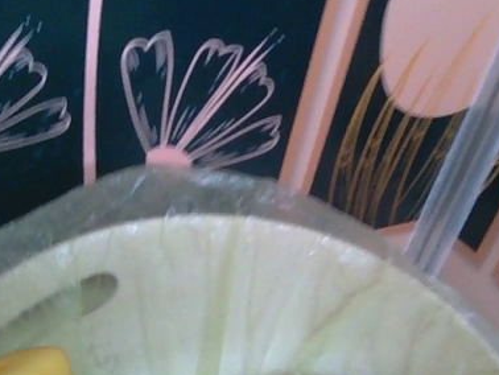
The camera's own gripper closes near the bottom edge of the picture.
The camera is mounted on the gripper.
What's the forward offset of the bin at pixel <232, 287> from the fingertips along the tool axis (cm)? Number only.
19.2

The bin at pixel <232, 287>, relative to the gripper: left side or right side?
left

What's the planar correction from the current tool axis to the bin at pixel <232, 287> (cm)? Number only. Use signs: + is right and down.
(-5.8, 12.9)

